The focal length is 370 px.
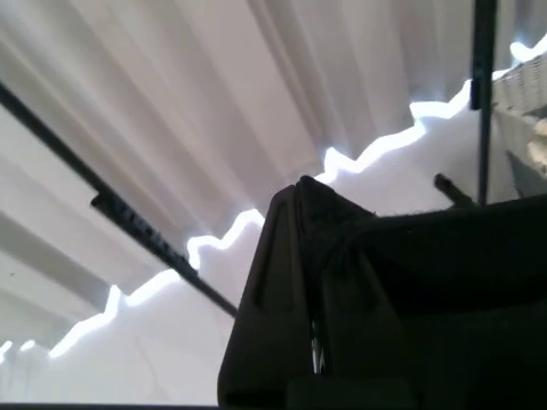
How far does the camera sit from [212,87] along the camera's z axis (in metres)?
0.98

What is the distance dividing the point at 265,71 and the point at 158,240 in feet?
1.84

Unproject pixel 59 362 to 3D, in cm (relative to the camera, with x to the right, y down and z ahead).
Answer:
(-74.7, 55.1, 128.6)

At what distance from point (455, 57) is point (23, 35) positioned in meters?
1.19

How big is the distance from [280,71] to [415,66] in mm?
443

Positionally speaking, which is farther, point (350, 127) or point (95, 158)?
point (350, 127)

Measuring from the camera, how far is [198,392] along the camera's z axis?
1095mm

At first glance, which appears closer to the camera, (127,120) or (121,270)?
(127,120)

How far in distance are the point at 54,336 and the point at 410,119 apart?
4.764 ft

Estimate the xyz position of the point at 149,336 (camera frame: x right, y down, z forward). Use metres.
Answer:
(-0.420, 0.442, 1.249)

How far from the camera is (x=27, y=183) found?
919 millimetres

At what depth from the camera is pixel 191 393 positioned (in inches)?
43.25

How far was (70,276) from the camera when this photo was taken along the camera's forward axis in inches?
45.79

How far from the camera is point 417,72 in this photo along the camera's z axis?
1170 mm

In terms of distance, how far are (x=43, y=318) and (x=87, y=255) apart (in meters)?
0.30

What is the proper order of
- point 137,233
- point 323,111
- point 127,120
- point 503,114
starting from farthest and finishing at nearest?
point 323,111, point 127,120, point 503,114, point 137,233

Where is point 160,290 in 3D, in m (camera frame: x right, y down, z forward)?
(-0.407, 0.307, 1.338)

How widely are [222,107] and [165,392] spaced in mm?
862

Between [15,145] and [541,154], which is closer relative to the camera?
[541,154]

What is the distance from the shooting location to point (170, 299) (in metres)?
1.31

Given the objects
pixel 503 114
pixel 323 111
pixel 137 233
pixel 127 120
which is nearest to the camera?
pixel 137 233

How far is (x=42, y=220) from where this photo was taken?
1004mm

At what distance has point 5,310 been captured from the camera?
112.3cm
